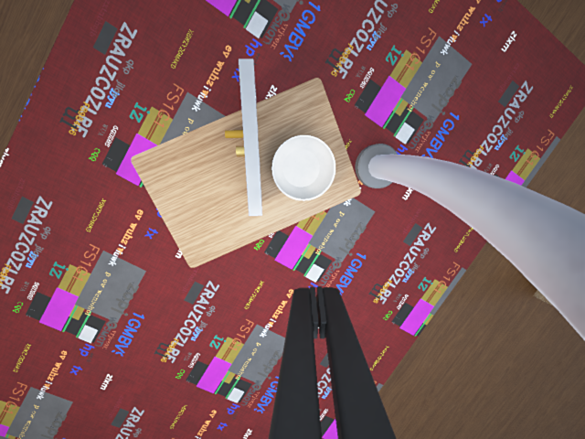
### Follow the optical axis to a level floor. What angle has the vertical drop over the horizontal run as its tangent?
77°

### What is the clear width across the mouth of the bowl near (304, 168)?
115 mm

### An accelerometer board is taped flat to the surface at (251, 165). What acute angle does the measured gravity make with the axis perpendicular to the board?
0°

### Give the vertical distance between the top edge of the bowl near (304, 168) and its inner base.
39 mm

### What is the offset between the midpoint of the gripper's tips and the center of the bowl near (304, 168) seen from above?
73 mm

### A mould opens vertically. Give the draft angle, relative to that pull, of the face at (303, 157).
90°

